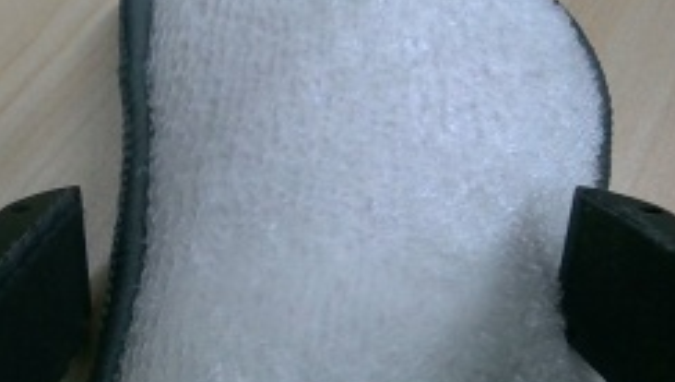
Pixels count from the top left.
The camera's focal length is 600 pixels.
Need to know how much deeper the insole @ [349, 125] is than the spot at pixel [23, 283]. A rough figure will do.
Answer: Around 33 millimetres.
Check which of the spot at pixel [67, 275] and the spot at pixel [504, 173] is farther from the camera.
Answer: The spot at pixel [504, 173].
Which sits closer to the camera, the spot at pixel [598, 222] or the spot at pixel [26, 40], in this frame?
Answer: The spot at pixel [598, 222].
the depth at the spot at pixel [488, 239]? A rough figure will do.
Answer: Around 97 millimetres.
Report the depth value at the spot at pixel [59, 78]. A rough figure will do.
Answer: Around 118 millimetres.
